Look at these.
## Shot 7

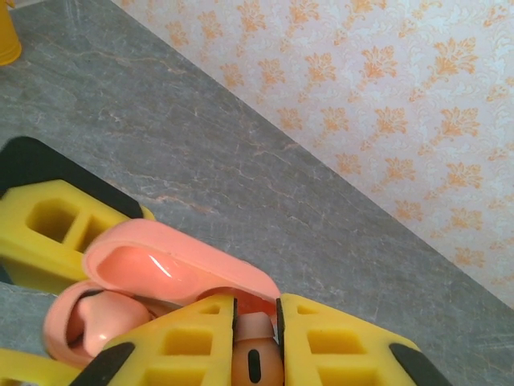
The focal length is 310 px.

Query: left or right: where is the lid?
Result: Left
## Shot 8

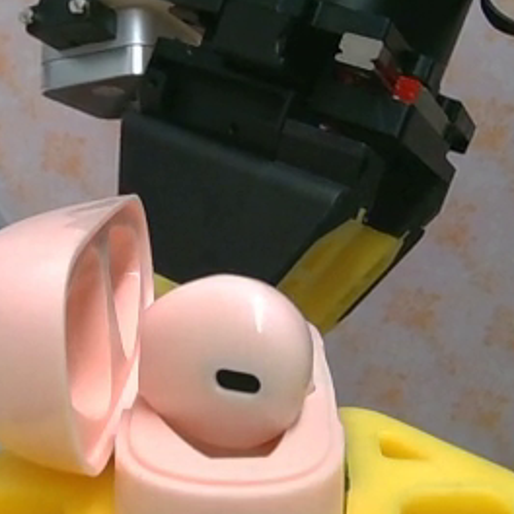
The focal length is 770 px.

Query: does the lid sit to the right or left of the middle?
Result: Left
